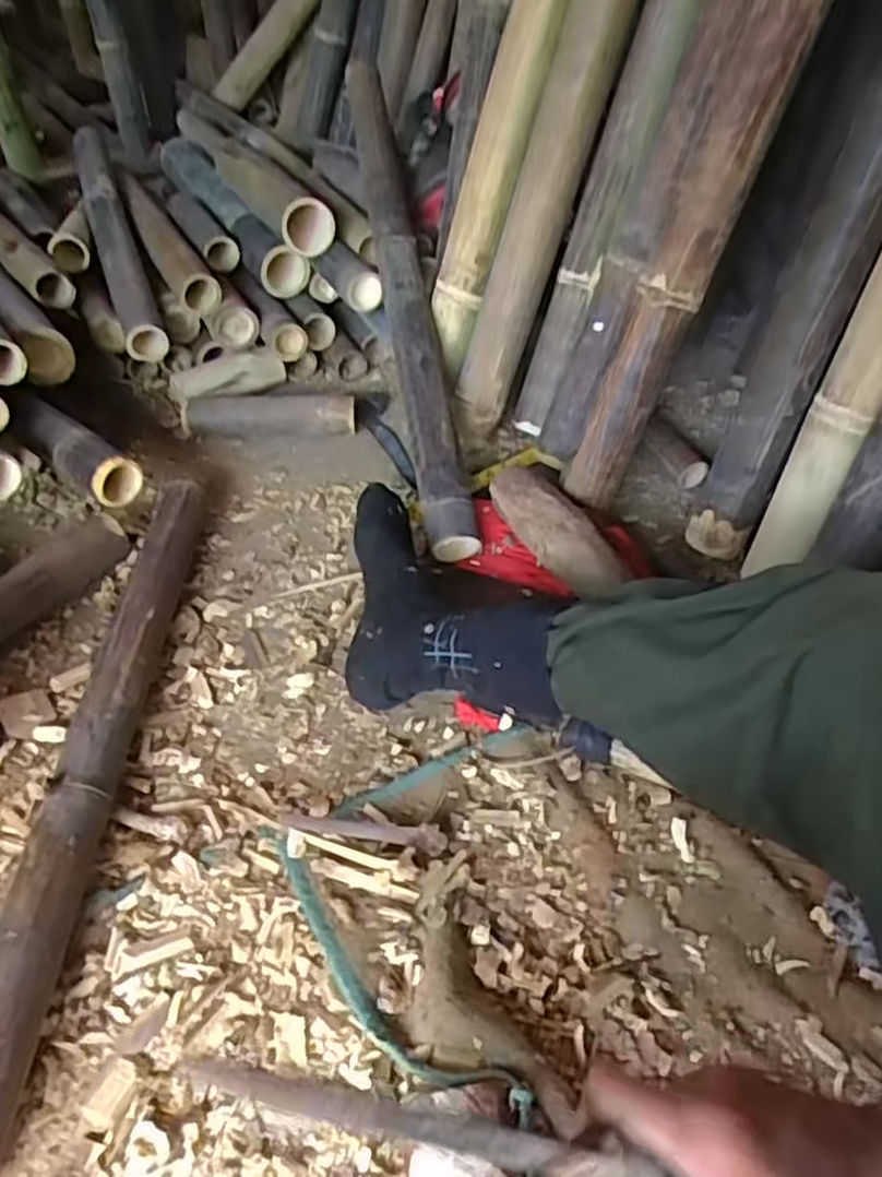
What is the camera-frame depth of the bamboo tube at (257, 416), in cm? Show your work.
Opposite edges: (181, 416), (356, 416)
Real span across the view ≈ 23.5 cm
Span in the image = 356 - 181 = 175 px
Focal length ≈ 800 px
Depth = focal length · real span / span in the image = 800 · 23.5 / 175 = 107.4 cm
